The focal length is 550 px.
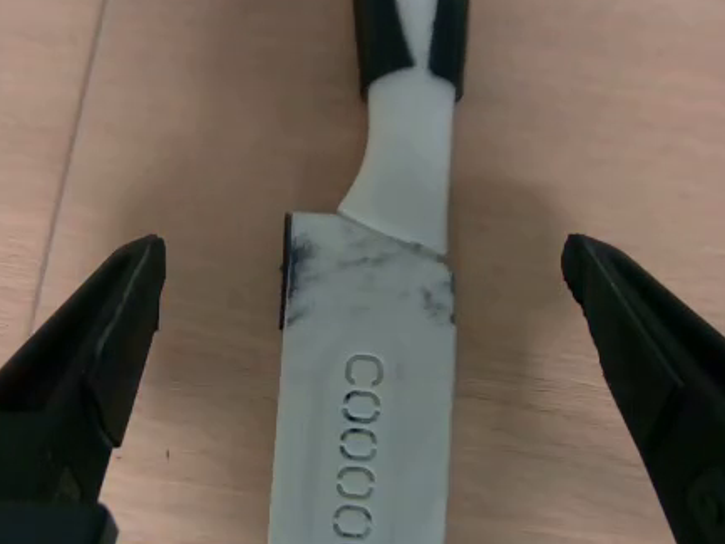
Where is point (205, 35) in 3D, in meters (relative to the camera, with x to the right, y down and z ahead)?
(-0.049, -0.073, 0.165)

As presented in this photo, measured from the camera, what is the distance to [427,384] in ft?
0.443

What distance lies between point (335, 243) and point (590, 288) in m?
0.060

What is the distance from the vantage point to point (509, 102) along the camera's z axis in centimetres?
17.0

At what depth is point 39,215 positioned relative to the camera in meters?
0.148

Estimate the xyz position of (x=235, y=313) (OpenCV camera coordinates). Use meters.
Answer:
(-0.035, 0.011, 0.148)

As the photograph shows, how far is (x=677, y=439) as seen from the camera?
92mm

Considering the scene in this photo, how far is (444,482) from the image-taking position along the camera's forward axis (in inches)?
5.26

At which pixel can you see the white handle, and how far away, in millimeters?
(411, 20), 152 millimeters

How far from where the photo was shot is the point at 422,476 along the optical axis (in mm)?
131

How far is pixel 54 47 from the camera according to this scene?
0.523 feet

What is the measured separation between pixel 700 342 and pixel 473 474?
71mm

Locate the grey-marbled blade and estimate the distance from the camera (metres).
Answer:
[364,380], 0.132 metres

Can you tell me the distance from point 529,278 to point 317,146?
0.072m

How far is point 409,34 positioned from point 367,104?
0.022 metres

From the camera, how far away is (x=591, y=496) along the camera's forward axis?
5.86 inches

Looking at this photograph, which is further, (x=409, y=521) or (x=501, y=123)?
(x=501, y=123)
